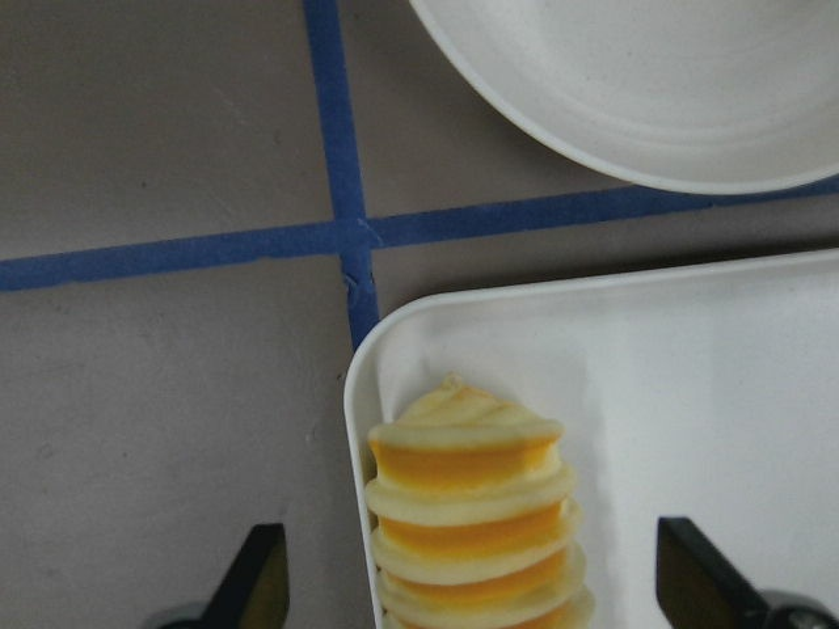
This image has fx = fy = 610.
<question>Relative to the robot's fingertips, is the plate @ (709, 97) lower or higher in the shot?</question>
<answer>higher</answer>
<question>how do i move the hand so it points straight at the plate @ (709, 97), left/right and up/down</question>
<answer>right by 0.075 meters, up by 0.120 meters</answer>
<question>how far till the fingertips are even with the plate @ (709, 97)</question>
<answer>approximately 0.037 meters</answer>
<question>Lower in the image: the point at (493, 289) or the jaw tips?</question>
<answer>the jaw tips</answer>
